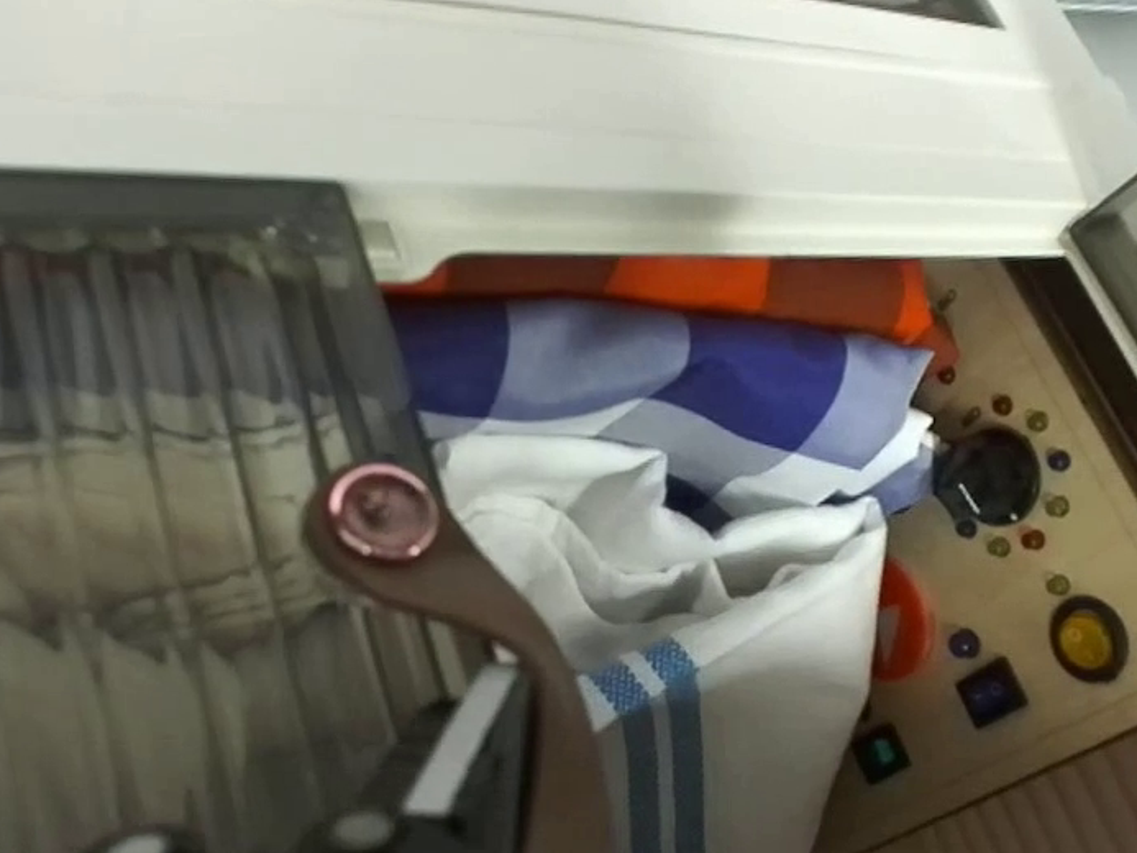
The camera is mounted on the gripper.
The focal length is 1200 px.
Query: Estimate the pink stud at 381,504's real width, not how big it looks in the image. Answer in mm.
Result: About 15 mm across.
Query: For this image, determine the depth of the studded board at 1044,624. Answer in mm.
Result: Somewhere near 318 mm.
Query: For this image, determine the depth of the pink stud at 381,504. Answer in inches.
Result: Estimated at 6.5 in.
